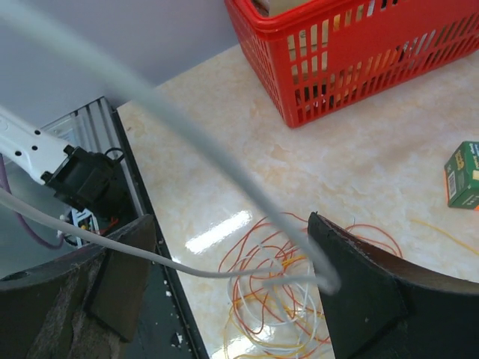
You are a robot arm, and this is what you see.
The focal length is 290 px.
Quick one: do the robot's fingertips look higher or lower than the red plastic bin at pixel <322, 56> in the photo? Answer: lower
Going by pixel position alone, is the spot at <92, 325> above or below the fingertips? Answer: below
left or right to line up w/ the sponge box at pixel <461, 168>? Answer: right
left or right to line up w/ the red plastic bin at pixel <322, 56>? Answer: right
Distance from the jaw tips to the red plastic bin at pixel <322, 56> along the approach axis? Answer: roughly 30.9 cm
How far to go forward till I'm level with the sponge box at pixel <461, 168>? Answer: roughly 18.0 cm
